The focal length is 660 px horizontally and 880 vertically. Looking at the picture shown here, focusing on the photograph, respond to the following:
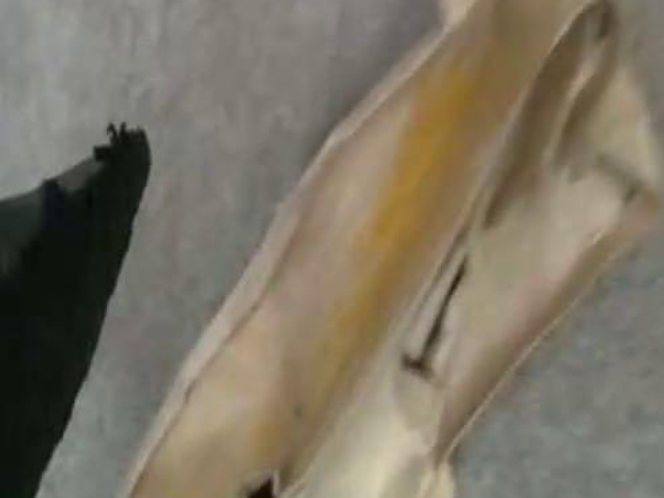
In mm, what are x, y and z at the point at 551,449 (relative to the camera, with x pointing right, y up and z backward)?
(68, -47, -207)

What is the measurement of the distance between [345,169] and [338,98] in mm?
39

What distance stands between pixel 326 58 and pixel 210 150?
4.7 centimetres

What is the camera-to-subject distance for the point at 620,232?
192mm

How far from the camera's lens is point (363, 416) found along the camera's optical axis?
0.615 ft

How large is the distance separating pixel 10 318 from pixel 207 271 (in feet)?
0.48

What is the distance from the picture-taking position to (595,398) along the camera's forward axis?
0.666 feet

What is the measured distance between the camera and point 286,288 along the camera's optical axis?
191mm

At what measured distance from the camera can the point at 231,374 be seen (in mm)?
200

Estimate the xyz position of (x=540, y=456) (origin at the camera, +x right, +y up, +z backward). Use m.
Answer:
(0.065, -0.048, -0.208)

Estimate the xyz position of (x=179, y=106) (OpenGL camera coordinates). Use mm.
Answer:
(-52, 37, -228)

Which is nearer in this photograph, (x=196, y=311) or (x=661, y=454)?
(x=661, y=454)

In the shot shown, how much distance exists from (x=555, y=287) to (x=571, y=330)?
0.055 feet

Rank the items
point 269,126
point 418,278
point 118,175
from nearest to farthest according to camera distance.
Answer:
point 118,175
point 418,278
point 269,126

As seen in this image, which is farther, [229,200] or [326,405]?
[229,200]

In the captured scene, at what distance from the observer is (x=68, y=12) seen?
23.5cm

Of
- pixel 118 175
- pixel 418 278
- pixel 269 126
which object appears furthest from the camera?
pixel 269 126

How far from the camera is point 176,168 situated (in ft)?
0.75

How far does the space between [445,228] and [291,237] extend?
0.147ft

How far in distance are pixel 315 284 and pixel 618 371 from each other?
3.77 inches

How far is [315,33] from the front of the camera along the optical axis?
0.21m

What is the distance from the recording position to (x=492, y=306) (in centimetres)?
18.8

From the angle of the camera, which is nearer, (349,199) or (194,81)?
(349,199)
